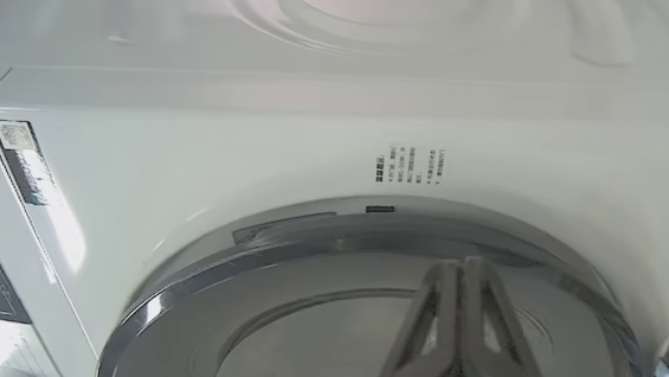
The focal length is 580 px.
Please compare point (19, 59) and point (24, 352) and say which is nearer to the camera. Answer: Point (19, 59), by the look of it.
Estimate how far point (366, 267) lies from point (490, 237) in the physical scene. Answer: Around 9.6 cm, point to point.
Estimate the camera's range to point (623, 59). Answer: Close to 45.1 cm.
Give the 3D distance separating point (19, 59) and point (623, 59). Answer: approx 45.6 cm
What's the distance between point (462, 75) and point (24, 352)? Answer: 47.3 cm
